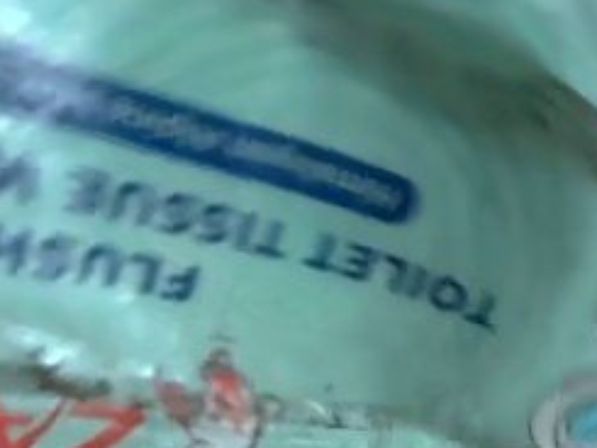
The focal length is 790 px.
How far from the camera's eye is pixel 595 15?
0.301 ft

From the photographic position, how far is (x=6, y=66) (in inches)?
3.15

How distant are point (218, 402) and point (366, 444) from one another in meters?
0.02

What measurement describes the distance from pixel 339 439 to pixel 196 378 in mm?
19

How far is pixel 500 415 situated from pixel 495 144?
0.03m

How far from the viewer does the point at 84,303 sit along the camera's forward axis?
0.272 feet

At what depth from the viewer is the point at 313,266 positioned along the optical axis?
0.296ft

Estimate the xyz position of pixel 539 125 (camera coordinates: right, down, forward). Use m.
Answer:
(0.029, -0.012, 0.094)

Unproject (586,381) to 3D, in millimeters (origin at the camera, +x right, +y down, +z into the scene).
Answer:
(37, 20, 97)

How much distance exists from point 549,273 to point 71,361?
5.6 centimetres

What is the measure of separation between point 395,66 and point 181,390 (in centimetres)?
4.3

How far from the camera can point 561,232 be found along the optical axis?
0.10 m

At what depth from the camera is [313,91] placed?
0.292 ft

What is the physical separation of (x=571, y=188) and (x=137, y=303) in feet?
0.17

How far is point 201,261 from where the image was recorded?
0.09m

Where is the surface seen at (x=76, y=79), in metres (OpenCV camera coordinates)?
(-0.021, -0.014, 0.082)

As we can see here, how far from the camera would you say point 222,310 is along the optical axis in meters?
0.09

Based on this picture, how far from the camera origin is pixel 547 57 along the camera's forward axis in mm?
92
